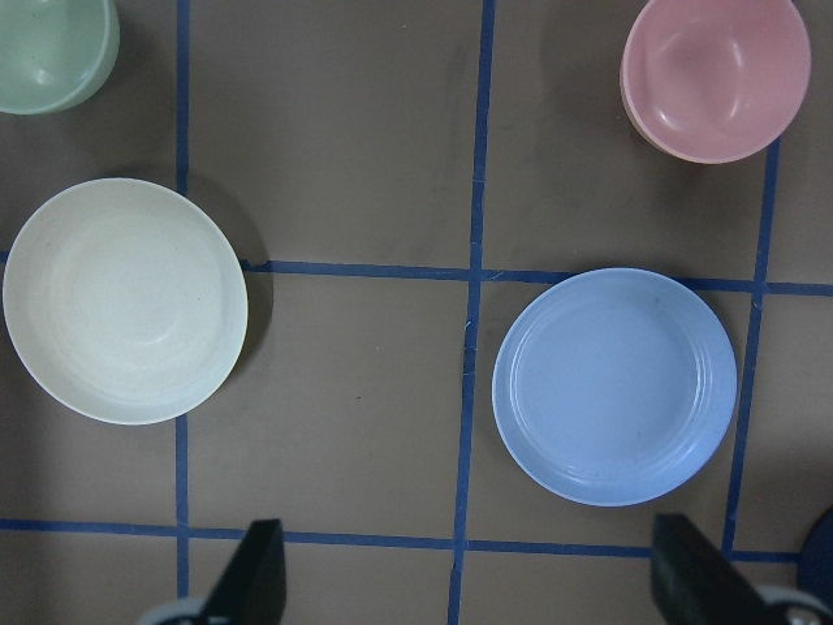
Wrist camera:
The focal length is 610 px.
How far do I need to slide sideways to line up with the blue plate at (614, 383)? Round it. 6 inches to the right
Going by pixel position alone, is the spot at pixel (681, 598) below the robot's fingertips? yes
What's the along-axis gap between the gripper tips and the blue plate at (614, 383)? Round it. 14 inches
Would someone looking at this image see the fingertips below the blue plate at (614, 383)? yes
